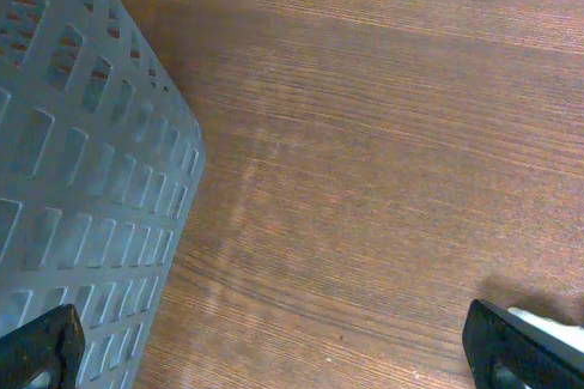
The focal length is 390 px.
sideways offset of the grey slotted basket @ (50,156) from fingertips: Left: 0.09 meters
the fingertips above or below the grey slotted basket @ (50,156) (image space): Below
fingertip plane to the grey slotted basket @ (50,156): 0.08 meters
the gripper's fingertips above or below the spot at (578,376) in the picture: Above
